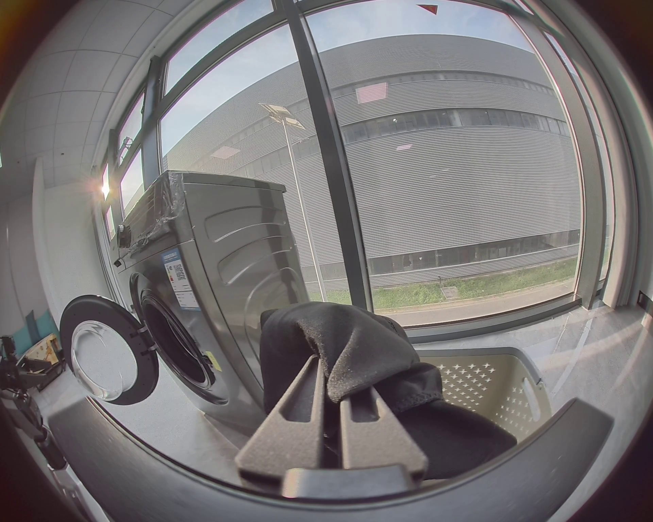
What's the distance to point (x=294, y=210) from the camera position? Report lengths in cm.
~82.5 centimetres
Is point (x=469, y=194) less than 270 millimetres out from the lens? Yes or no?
no
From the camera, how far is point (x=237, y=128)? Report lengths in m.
~0.792 metres
